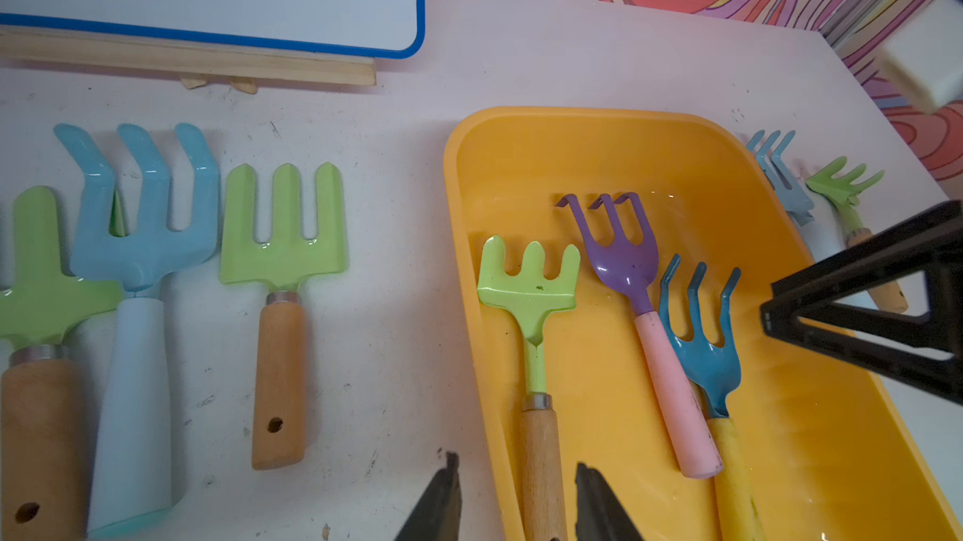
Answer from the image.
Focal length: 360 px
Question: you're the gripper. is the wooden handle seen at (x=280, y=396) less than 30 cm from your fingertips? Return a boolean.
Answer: true

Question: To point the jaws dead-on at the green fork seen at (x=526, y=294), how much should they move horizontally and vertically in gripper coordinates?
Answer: right by 1 cm, down by 3 cm

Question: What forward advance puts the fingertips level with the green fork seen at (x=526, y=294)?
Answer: 16 cm

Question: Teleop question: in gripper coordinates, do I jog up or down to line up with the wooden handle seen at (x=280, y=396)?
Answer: down

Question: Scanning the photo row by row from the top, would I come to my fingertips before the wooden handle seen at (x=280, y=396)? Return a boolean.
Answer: false

